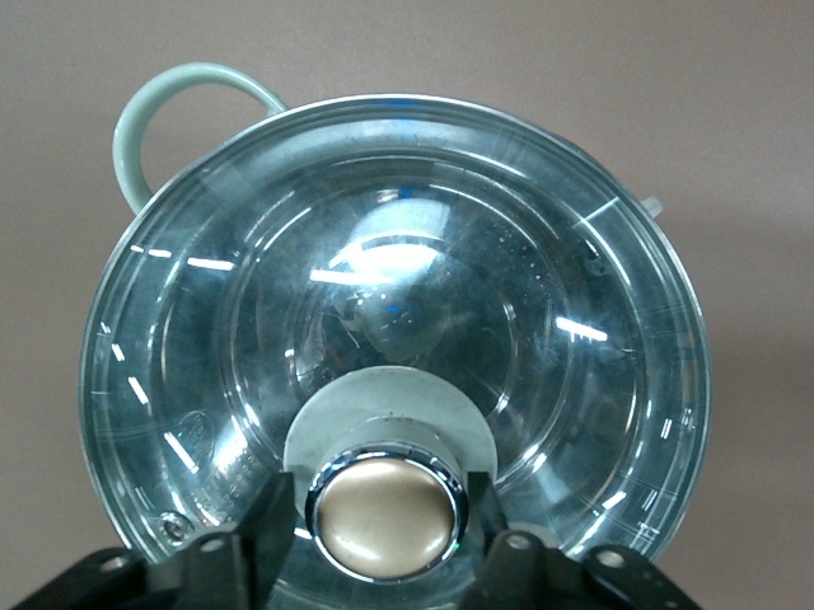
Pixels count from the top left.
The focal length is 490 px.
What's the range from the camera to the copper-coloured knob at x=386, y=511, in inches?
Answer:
5.4
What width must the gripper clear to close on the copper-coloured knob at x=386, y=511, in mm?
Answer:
39
